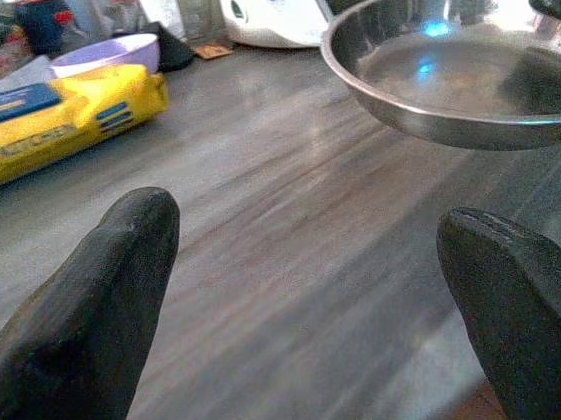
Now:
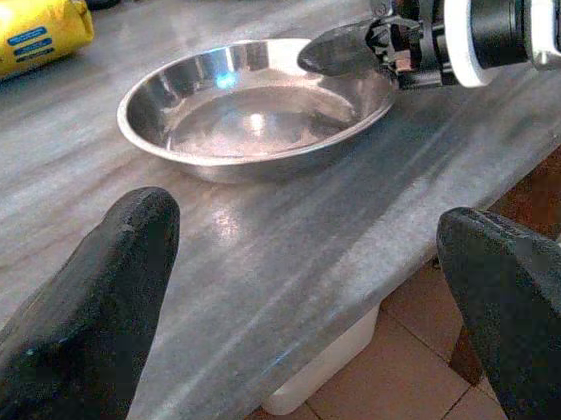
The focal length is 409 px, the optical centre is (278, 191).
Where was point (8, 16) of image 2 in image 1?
[97, 94]
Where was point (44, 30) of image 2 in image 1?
[125, 105]
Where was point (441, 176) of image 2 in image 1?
hidden
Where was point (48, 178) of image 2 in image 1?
hidden
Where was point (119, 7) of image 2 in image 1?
[190, 69]
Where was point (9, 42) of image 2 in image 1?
[97, 117]
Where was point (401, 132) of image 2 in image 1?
hidden
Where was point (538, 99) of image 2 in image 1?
out of view
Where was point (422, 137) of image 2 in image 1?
hidden
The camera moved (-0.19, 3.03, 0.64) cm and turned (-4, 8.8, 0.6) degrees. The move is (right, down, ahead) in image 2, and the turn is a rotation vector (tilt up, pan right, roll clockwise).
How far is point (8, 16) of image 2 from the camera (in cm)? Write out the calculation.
In image 1: (97, 94)
Lens distortion: small
Corrected for the turn = (97, 94) rotated by (4, -8.8, -0.6) degrees = (10, 56)
Shift in y = 56 - 16 = 40 px
Pixels from centre = 56 - 191 = -135 px
Depth = (focal length * move down - pixels from centre * move ahead) / shift = (409 * 3.03 - (-135) * 0.64) / 40 = (1239.27 - (-86.4)) / 40 = 1325.67 / 40 = 33.1 cm
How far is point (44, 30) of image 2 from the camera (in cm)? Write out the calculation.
In image 1: (125, 105)
Lens distortion: small
Corrected for the turn = (125, 105) rotated by (4, -8.8, -0.6) degrees = (44, 69)
Shift in y = 69 - 30 = 39 px
Pixels from centre = 69 - 191 = -122 px
Depth = (focal length * move down - pixels from centre * move ahead) / shift = (409 * 3.03 - (-122) * 0.64) / 39 = (1239.27 - (-78.08)) / 39 = 1317.35 / 39 = 33.8 cm
